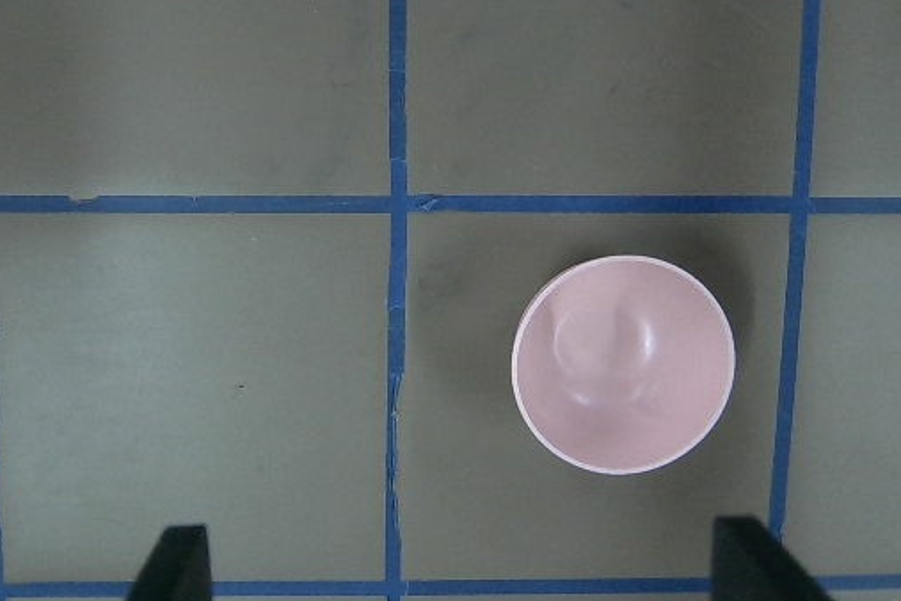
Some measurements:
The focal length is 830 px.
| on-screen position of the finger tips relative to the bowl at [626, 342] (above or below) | below |
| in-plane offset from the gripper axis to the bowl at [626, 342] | 12 cm right / 4 cm down |
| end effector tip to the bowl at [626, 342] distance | 35 cm |
